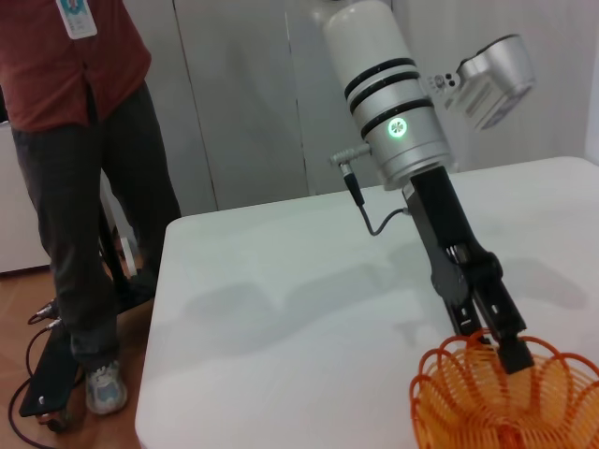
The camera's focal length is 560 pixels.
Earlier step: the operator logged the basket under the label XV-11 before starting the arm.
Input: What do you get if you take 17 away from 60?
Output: It comes to 43
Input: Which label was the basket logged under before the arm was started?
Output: The basket was logged under the label XV-11.
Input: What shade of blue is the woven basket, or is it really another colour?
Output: Orange
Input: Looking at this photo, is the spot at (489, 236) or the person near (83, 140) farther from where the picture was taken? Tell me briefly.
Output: the person near (83, 140)
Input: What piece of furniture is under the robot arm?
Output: Table
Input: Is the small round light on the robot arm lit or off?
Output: The small round light on the arm is lit.
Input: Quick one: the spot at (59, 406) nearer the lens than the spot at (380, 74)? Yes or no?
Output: No
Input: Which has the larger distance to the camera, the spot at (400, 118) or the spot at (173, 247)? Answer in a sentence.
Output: The spot at (173, 247) is farther.
